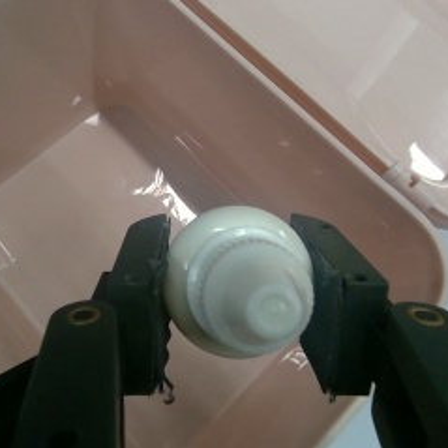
the white capped bottle at (238, 282) grasp width (centimetres) = 2.9
